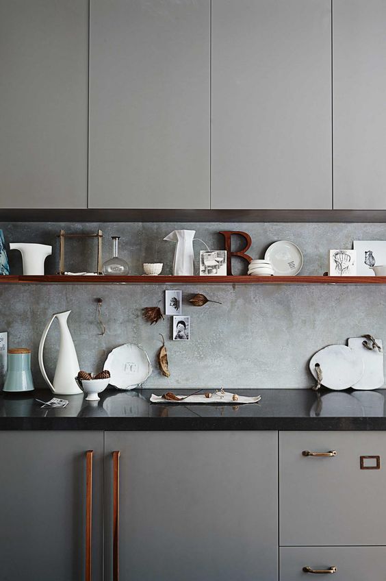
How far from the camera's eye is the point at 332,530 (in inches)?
70.0

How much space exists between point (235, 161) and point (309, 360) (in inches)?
39.6

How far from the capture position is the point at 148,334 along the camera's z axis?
2.39m

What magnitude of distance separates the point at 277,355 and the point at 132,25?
1575 mm

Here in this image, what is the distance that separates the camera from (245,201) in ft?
6.67

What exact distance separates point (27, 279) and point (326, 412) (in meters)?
1.34

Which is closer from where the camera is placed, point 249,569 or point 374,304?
point 249,569

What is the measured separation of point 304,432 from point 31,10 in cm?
199

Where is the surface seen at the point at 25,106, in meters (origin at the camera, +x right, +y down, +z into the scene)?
(-0.68, -0.75, 2.03)

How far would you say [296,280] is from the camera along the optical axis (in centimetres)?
211

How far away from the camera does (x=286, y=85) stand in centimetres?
204

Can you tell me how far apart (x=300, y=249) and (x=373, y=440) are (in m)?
0.96

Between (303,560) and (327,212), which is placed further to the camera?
(327,212)

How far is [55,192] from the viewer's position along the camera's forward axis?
204 centimetres

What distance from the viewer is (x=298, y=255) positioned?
237cm

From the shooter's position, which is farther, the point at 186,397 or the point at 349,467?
the point at 186,397

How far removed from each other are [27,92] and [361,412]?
6.00ft

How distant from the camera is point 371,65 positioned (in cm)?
204

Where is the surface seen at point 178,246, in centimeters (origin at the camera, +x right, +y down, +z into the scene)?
(-6, -20, 221)

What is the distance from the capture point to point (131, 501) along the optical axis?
1.78 m

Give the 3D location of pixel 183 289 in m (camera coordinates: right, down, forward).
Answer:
(-0.04, 0.00, 2.40)
